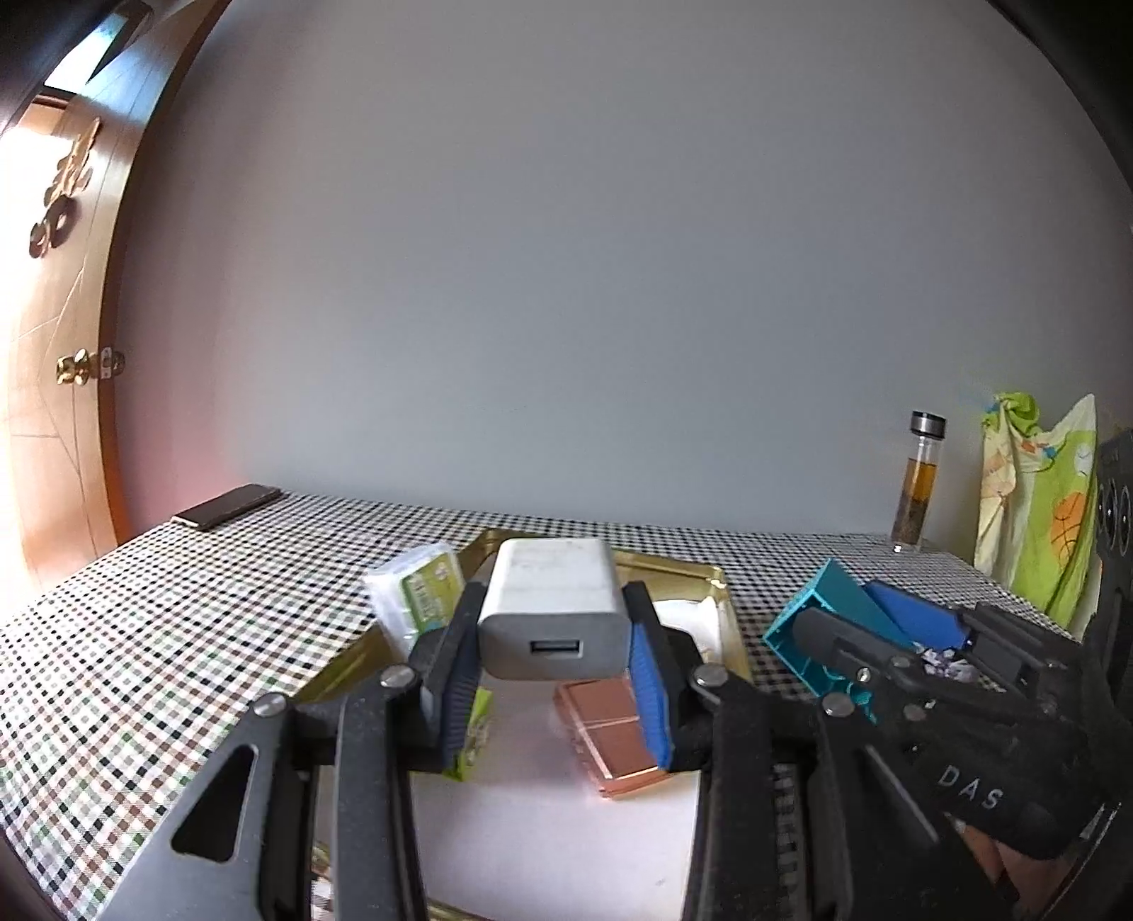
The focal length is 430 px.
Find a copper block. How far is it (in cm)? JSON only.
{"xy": [610, 734], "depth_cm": 18.3}
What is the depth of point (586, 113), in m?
0.426
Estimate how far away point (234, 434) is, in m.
0.546
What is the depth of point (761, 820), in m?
0.041
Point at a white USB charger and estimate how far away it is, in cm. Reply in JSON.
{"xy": [549, 613], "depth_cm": 9.8}
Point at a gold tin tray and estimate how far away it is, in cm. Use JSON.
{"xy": [698, 578], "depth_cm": 32.0}
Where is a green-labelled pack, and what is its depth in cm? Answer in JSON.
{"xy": [418, 596], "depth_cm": 20.3}
